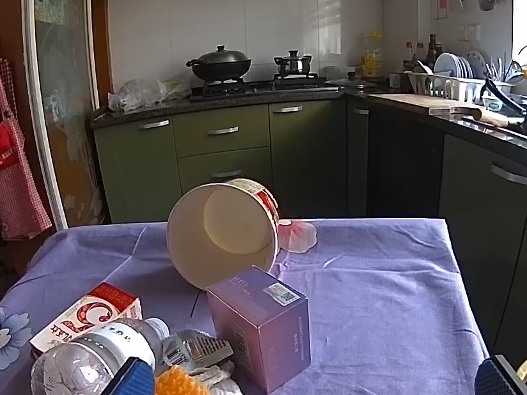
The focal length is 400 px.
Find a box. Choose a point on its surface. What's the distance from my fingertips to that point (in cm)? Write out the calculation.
Where the fingertips would meet: pixel (313, 364), depth ≈ 12.9 cm
Box: pixel (257, 313), depth ≈ 30.5 cm
Ahead = object depth - fingertip depth = 30.5 - 12.9 = 17.6 cm
Right of the fingertips ≈ -4.2 cm
Down from the fingertips ≈ 0.9 cm
Distance = √(ahead² + right² + down²) = √(17.6² + (-4.2)² + 0.9²) = 18.1 cm
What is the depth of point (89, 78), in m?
1.62
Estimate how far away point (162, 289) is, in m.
0.48
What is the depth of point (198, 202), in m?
0.43
